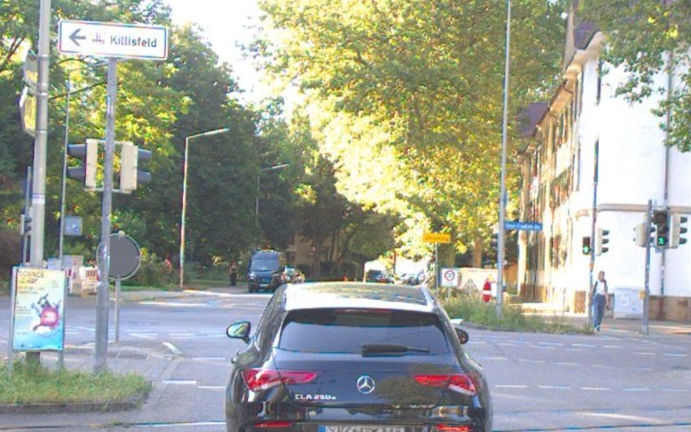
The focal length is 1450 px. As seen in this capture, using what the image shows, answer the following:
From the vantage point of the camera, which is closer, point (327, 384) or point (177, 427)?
point (327, 384)

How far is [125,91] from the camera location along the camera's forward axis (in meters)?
59.4

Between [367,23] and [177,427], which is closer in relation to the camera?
[177,427]

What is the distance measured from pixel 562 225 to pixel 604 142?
60.7 feet

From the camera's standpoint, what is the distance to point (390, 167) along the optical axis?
68.0m

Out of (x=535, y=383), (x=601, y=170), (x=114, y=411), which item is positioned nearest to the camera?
(x=114, y=411)

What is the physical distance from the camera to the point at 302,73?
60451 mm

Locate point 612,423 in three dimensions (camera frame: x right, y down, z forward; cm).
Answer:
(291, 215, 1560)

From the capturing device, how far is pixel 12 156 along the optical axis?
5474 cm

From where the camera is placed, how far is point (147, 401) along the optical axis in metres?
15.6

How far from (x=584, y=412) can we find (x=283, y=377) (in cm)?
836

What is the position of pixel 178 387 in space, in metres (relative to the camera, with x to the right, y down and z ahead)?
(-2.00, 1.97, 17.42)

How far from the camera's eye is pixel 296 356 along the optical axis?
8.71 meters

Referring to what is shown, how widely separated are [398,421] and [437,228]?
51.8 m

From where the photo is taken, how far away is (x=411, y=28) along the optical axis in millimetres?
54666

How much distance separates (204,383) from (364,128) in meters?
44.7

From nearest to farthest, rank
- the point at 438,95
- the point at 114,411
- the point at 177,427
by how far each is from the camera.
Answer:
the point at 177,427
the point at 114,411
the point at 438,95

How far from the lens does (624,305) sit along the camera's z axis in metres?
50.8

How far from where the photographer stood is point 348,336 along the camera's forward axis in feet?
29.1

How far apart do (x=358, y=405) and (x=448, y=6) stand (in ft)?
189

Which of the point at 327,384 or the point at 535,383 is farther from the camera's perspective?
the point at 535,383

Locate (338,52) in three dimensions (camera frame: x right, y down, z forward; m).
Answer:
(-0.28, -6.23, 58.16)

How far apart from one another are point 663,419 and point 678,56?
88.9 ft
